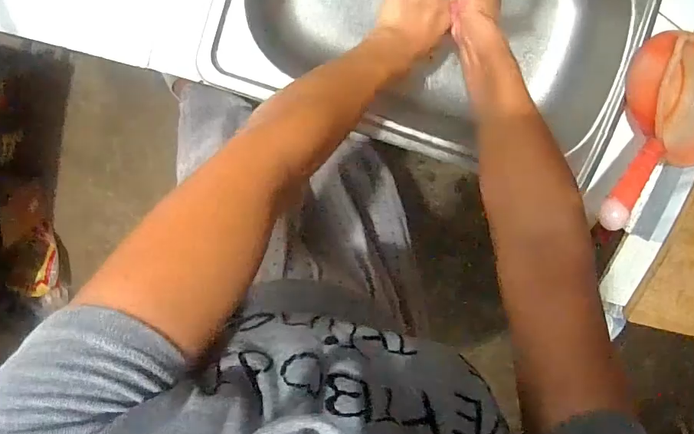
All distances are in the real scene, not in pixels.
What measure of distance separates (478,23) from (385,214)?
13.69 inches

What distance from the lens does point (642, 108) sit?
0.50 metres

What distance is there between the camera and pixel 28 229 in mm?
1282

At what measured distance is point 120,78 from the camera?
121.3 cm

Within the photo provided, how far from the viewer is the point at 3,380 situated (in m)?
0.15

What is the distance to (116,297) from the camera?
197 mm

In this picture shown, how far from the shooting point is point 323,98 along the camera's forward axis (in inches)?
13.36

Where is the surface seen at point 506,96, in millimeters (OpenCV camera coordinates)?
(148, -106, 404)

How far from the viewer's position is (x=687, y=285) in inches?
25.84

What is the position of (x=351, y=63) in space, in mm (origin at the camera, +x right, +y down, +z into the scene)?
(5, -126, 376)

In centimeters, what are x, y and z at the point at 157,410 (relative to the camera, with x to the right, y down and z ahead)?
(-7.5, 8.1, 17.1)

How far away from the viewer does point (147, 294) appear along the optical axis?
0.20 metres

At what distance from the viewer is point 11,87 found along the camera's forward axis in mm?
1043
